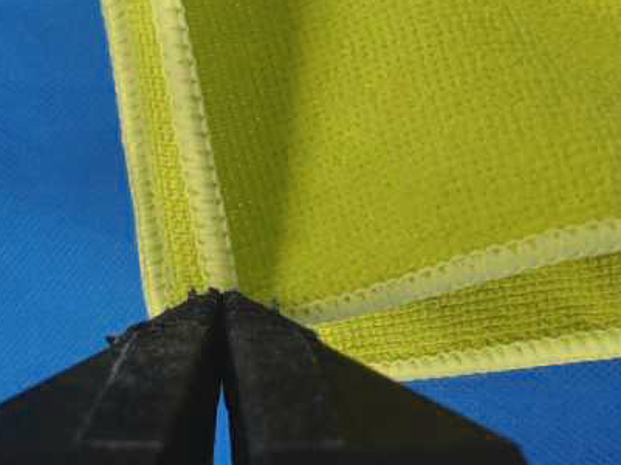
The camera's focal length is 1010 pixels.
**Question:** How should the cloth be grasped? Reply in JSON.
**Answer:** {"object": "folded cloth", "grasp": "pinch near a corner", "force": "gentle", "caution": "avoid catching the surface underneath"}

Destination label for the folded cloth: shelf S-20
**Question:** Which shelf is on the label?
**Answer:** The label says shelf S-20.

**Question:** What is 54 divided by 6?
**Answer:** 54 divided by 6 is 9.

**Question:** distance the towel near [440, 98] and pixel [13, 172]
[m] Tell me briefly.
**Answer:** Approximately 0.112 meters.

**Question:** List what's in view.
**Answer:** Folded cloth, blue fabric surface, gripper fingers

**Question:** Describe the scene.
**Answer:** A yellow-green woven cloth with pale stitched edges lies folded on a bright blue fabric surface. Two dark gripper fingers reach in from the bottom, meeting at a corner of the cloth.

